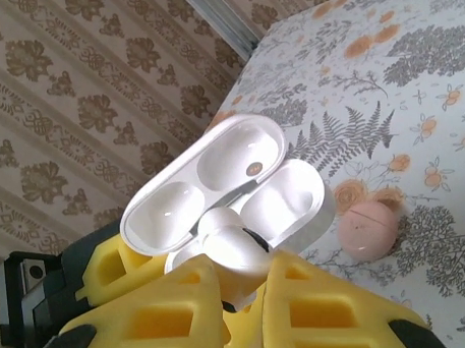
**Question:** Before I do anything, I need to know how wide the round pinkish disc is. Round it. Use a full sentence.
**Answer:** To grasp the round pinkish disc, the gripper must open about 5 cm.

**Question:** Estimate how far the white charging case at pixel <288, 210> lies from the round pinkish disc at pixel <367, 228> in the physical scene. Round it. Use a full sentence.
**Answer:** The vector from the round pinkish disc at pixel <367, 228> to the white charging case at pixel <288, 210> has a length of 22 cm.

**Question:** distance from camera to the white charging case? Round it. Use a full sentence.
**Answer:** The estimated depth of the white charging case from the camera is 12 cm.

